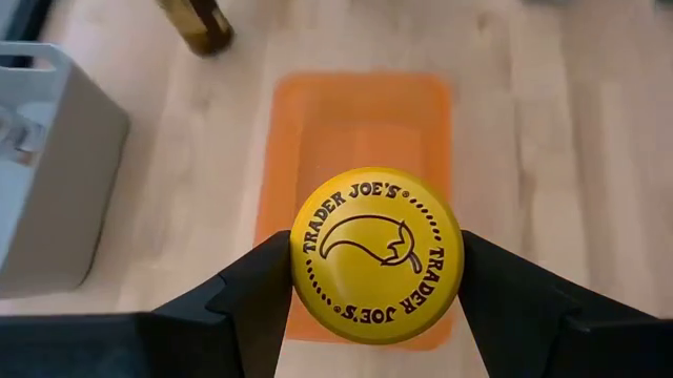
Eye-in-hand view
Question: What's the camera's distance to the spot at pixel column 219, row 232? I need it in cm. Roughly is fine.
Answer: Maybe 29 cm.

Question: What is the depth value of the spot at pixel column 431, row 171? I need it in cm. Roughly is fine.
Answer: 29 cm or so.

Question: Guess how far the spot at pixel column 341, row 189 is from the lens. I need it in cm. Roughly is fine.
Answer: About 9 cm.

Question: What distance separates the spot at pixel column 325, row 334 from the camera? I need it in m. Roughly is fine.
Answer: Estimated at 0.26 m.

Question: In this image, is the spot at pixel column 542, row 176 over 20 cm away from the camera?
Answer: Yes

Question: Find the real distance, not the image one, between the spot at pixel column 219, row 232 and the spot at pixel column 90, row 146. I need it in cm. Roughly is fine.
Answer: The distance is about 13 cm.

